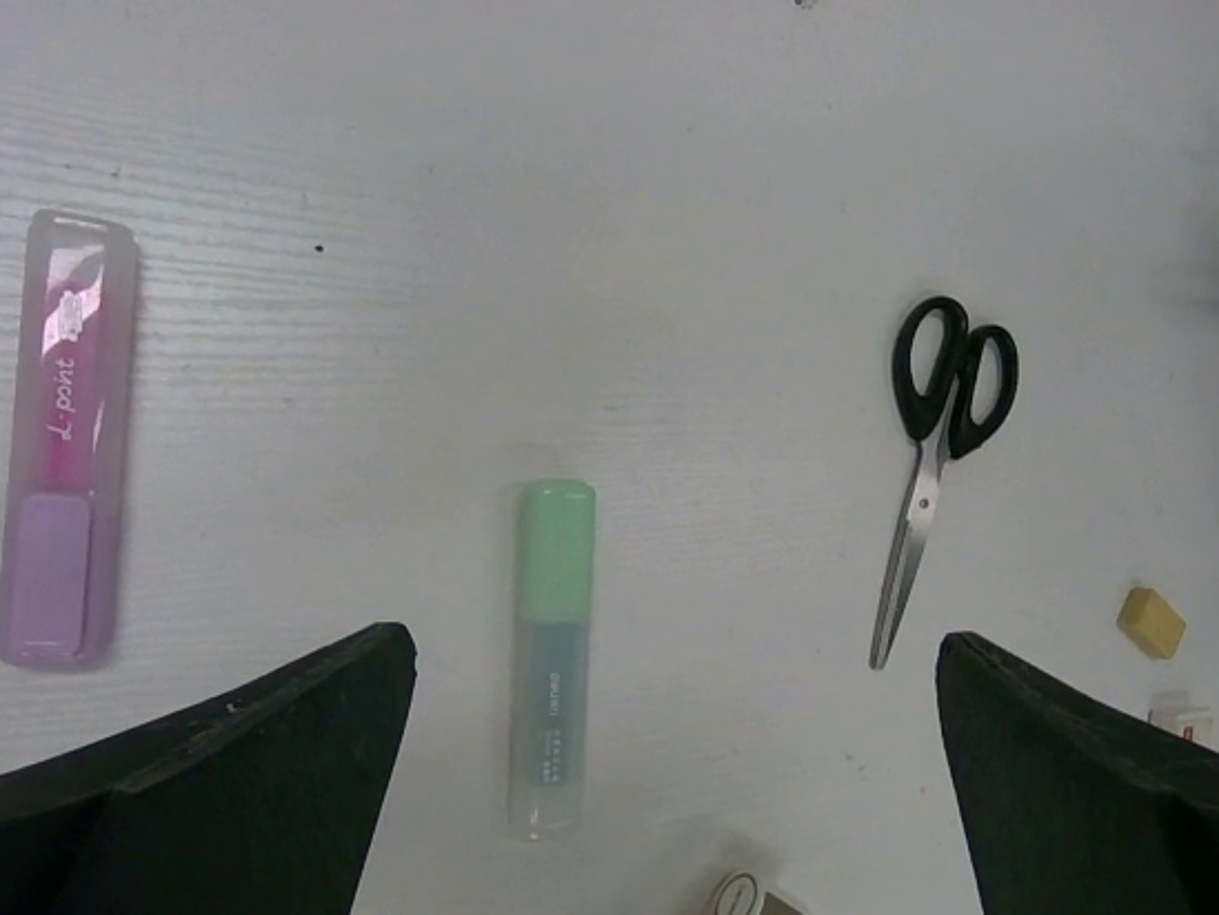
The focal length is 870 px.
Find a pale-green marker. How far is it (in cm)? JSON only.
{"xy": [549, 656], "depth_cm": 27.9}
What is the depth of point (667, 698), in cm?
31.3
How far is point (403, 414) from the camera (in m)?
0.270
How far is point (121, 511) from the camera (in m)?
0.236
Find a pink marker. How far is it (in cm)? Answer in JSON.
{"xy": [63, 434], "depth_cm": 22.0}
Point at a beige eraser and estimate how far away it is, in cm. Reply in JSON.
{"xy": [1151, 622], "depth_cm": 42.2}
